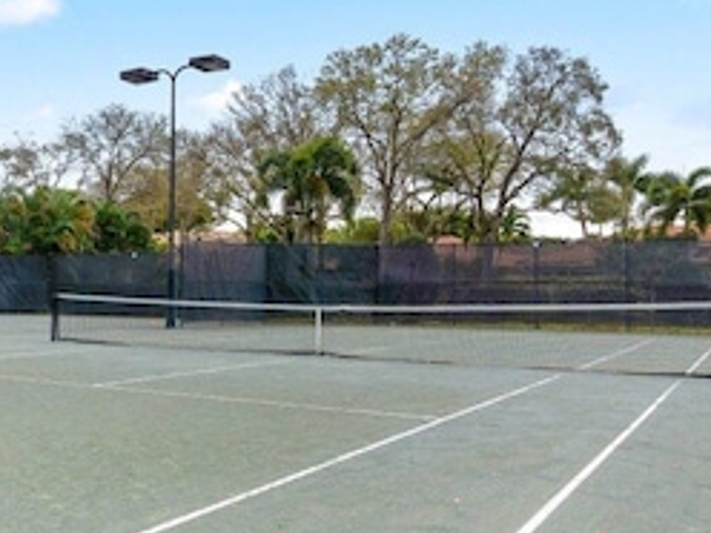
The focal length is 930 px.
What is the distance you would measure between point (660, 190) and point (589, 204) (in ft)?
12.0

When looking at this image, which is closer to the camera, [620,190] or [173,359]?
[173,359]

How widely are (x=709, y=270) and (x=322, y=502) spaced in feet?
75.9

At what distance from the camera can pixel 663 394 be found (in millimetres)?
12298

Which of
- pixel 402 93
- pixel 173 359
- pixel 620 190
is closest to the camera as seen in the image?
pixel 173 359

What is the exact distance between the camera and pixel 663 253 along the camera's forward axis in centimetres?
2729

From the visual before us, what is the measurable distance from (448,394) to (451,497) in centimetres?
567

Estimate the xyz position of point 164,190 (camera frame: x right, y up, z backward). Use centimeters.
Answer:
(-1000, 400, -4806)

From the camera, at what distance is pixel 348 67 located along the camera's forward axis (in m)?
40.5

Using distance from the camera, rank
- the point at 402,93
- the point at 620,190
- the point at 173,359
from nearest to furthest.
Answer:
the point at 173,359, the point at 402,93, the point at 620,190

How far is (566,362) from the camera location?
1721 centimetres

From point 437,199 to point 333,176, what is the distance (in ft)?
44.7

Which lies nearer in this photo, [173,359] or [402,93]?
[173,359]

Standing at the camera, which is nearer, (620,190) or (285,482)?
(285,482)

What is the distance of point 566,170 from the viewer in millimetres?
42718

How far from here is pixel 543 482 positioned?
6.59 meters

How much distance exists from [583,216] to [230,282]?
3225cm

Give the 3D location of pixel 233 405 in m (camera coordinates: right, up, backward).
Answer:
(-1.31, -1.49, -9.91)

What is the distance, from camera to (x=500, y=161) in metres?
42.6

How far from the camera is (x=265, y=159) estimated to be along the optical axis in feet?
120

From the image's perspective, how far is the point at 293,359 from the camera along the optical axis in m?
16.0

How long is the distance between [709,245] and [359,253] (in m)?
9.19

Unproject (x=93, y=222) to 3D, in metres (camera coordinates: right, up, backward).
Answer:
(-11.35, 1.94, -39.16)
